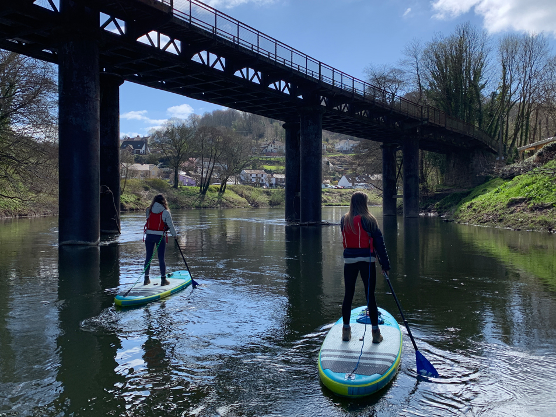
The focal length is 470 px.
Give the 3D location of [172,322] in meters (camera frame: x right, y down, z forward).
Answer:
(-1.59, 1.71, 6.91)

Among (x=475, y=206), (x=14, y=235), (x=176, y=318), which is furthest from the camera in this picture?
(x=475, y=206)

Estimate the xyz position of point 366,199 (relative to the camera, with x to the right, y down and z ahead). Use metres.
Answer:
(1.10, -0.12, 5.85)

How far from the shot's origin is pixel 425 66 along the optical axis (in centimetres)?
4978

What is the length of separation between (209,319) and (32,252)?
10.1m

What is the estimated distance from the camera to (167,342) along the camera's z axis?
5.97 m

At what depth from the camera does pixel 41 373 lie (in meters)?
4.82

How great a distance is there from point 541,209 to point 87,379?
25878 mm

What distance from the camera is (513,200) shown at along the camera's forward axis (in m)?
28.6

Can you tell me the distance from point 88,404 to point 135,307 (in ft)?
11.8

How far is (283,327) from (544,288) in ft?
20.0

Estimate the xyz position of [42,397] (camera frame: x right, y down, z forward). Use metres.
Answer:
(-2.21, 1.78, 4.27)

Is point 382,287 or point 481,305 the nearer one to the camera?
point 481,305

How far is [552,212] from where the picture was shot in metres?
24.0

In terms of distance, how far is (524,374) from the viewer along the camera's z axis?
514cm

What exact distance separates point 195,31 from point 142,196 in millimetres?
41476

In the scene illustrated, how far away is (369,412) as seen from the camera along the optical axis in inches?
167

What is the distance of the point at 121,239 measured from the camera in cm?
1893

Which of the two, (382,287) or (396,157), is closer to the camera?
(382,287)

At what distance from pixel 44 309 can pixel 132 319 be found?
1660 mm

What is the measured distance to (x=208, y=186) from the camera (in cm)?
6879

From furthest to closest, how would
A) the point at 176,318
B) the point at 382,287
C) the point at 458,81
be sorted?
the point at 458,81 > the point at 382,287 > the point at 176,318

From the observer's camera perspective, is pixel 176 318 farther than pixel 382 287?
No
